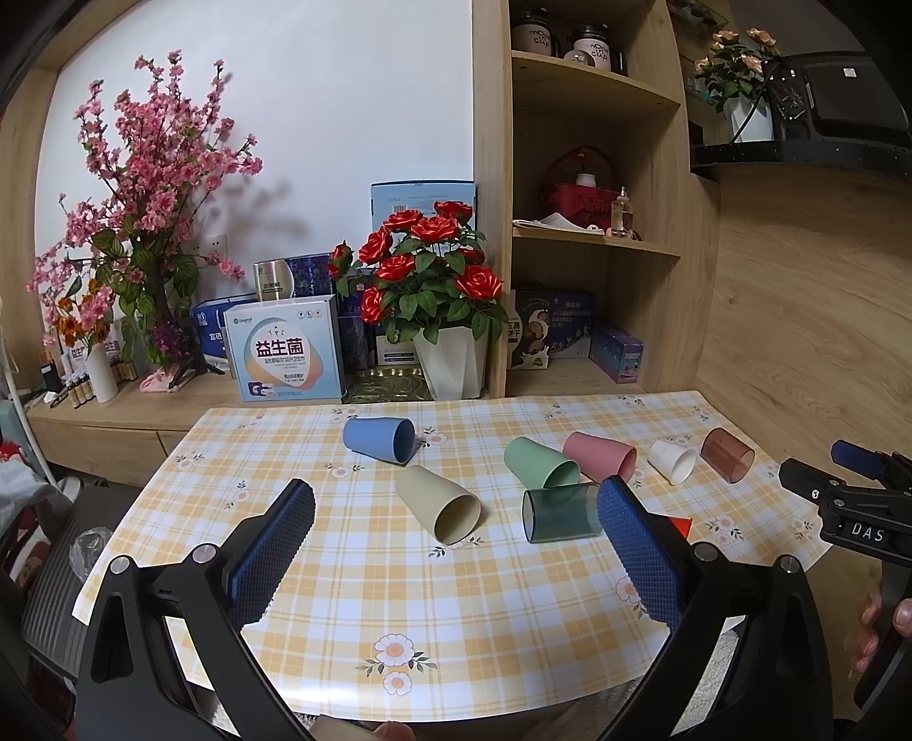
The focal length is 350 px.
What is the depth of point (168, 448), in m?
0.696
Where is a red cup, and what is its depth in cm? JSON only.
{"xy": [599, 456], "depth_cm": 47.1}
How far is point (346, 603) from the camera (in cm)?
31.2
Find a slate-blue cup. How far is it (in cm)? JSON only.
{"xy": [385, 438], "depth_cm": 51.3}
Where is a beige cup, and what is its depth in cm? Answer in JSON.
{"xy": [457, 521], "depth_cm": 42.5}
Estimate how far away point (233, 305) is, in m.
0.870
